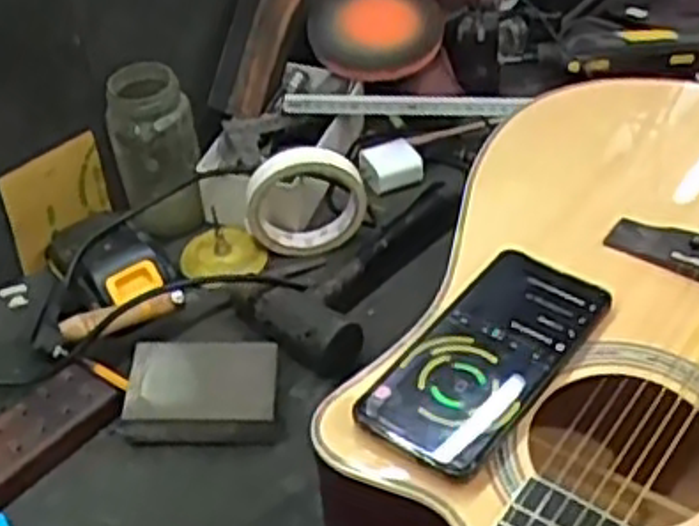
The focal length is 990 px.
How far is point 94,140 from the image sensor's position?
0.802 meters

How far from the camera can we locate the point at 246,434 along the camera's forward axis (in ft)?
2.212

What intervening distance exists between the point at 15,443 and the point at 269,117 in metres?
0.372

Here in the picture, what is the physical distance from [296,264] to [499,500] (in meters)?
0.353

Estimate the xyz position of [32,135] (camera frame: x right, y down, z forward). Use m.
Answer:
(-0.245, -0.099, 0.762)

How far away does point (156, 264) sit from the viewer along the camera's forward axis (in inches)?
30.16

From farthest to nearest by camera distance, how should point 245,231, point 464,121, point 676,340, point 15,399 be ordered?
point 464,121
point 245,231
point 15,399
point 676,340

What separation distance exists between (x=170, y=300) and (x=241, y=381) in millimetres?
98

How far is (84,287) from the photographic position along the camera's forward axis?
0.758 m

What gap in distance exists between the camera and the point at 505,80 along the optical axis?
3.279 ft

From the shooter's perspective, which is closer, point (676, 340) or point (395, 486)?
point (395, 486)

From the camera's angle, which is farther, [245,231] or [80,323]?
[245,231]

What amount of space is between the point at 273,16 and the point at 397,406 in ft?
1.589

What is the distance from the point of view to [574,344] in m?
0.559

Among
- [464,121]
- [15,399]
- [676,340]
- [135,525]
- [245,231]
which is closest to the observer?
[676,340]

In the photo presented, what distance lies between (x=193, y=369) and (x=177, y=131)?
0.703 feet

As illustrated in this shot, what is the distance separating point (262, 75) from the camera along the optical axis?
34.99 inches

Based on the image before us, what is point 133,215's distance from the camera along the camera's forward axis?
2.643ft

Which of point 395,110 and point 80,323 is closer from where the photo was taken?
point 80,323

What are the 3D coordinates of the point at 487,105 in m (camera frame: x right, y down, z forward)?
(0.125, -0.142, 0.892)

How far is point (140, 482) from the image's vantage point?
0.654 meters

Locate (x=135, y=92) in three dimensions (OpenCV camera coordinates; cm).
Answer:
(-16.9, -13.4, 77.9)

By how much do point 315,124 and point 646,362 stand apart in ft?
1.356
